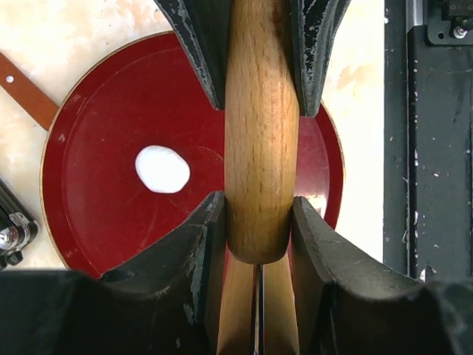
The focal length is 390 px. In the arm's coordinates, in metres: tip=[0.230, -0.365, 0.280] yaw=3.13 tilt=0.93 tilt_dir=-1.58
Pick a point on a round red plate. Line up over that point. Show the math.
Round red plate: at (105, 235)
Where the gripper would land: (256, 205)
Offset right in the image ≈ -0.156 m
Offset up in the image ≈ -0.049 m
Image right, in the arm's axes = (cos(yaw), sin(yaw)) = (cos(3.13), sin(3.13)) = (-1.000, 0.012)
Image up, in the arm's axes = (-sin(yaw), cos(yaw)) = (-0.012, -1.000)
Move = offset right · image right + offset up · image up = -0.156 · (-1.000, 0.012) + (-0.049) · (-0.012, -1.000) = (0.157, 0.047) m
Goal = tip + move = (0.230, -0.365) + (0.157, 0.047) = (0.387, -0.318) m
Distance to move = √(0.157² + 0.047²) = 0.164 m
Lined up before moving (within 0.02 m)? 0.164 ≥ 0.02, so no
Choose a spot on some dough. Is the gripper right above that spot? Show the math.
Dough: at (163, 169)
Where the gripper would land: (256, 205)
Offset right in the image ≈ -0.090 m
Offset up in the image ≈ 0.020 m
Image right, in the arm's axes = (cos(yaw), sin(yaw)) = (cos(3.13), sin(3.13)) = (-1.000, 0.012)
Image up, in the arm's axes = (-sin(yaw), cos(yaw)) = (-0.012, -1.000)
Move = offset right · image right + offset up · image up = -0.090 · (-1.000, 0.012) + 0.020 · (-0.012, -1.000) = (0.090, -0.021) m
Goal = tip + move = (0.230, -0.365) + (0.090, -0.021) = (0.320, -0.386) m
Distance to move = √(0.090² + (-0.021)²) = 0.092 m
Lined up (within 0.02 m)? 0.092 ≥ 0.02, so no
